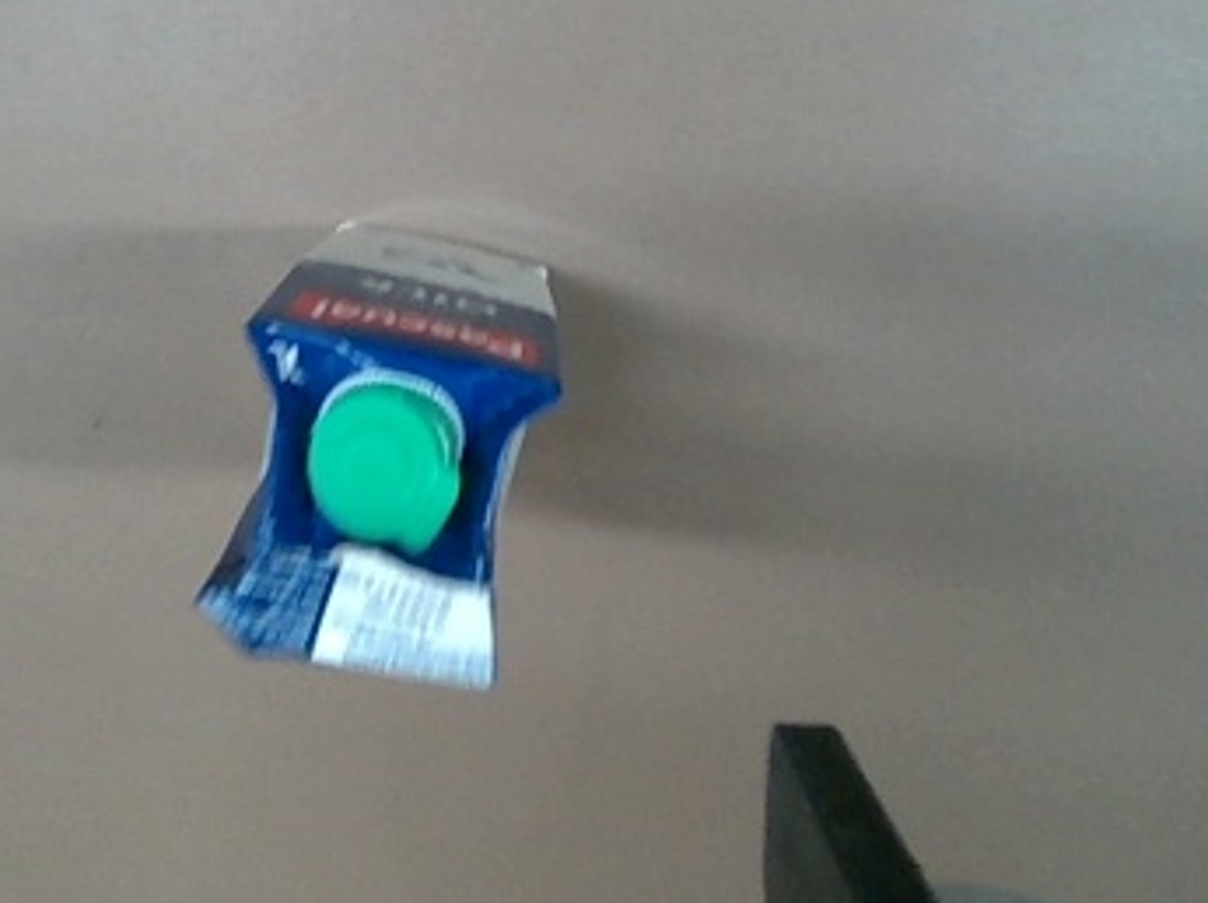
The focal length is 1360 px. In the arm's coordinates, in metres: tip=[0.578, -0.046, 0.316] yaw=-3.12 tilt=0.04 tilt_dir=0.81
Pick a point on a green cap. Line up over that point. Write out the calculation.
Green cap: pixel (386, 442)
Going straight down, the gripper lands at: (423, 513)
Offset right in the image ≈ -0.008 m
Offset up in the image ≈ 0.015 m
Image right, in the arm's axes = (cos(yaw), sin(yaw)) = (cos(-3.12), sin(-3.12)) = (-1.000, -0.022)
Image up, in the arm's axes = (-sin(yaw), cos(yaw)) = (0.022, -1.000)
Move = offset right × image right + offset up × image up = -0.008 × (-1.000, -0.022) + 0.015 × (0.022, -1.000) = (0.008, -0.015) m
New position = tip + move = (0.578, -0.046) + (0.008, -0.015) = (0.586, -0.061) m
Length of the move = √(0.008² + (-0.015)²) = 0.017 m
Lined up already (within 0.02 m)? 0.017 < 0.02, so yes
